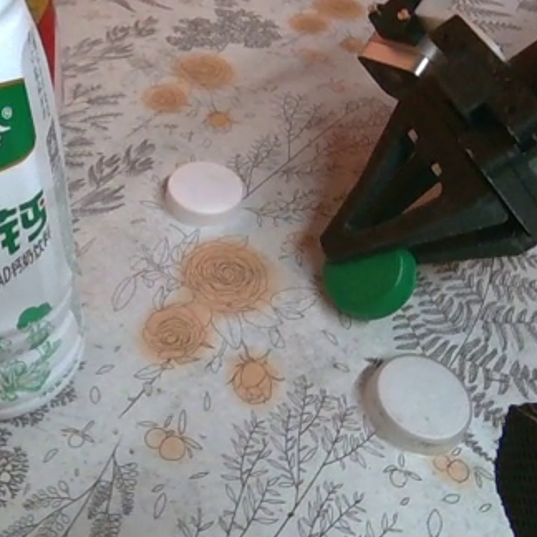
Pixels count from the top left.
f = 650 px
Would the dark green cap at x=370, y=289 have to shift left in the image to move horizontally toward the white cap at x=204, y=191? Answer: yes
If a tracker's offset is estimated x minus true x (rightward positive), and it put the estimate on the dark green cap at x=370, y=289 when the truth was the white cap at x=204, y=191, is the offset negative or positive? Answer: positive
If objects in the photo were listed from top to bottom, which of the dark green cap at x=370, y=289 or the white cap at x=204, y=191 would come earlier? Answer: the white cap
